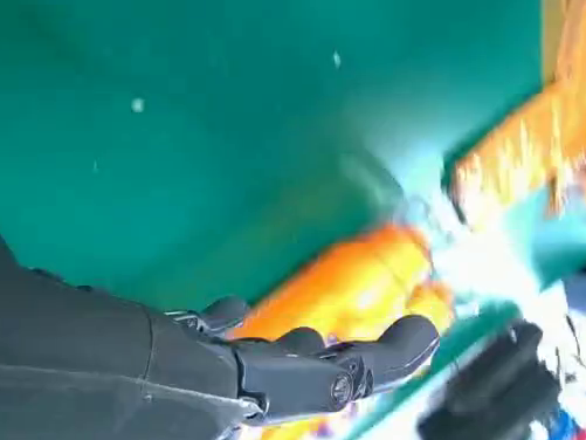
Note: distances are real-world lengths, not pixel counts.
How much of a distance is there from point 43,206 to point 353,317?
8.09 inches

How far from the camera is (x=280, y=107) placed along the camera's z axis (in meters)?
0.281

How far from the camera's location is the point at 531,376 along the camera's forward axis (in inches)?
32.84

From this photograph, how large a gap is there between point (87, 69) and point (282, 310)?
199 millimetres

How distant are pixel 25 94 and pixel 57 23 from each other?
3.3 cm

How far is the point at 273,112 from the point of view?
11.05 inches

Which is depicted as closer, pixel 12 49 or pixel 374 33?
pixel 12 49

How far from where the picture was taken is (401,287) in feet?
1.195

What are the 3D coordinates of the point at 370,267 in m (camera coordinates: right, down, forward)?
(0.054, 0.033, 0.351)

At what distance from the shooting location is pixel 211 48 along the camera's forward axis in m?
0.237

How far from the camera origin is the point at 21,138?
22.2 cm

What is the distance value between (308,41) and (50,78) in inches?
4.89

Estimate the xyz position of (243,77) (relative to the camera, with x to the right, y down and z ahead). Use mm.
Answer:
(-25, -72, 257)

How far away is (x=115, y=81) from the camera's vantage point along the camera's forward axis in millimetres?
225

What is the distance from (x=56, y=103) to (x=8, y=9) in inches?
1.65

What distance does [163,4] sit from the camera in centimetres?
21.3

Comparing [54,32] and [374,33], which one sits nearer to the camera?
[54,32]

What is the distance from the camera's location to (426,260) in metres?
0.375

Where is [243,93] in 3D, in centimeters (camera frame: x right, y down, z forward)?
(-2.5, -6.6, 26.3)

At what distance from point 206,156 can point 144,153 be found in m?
0.034
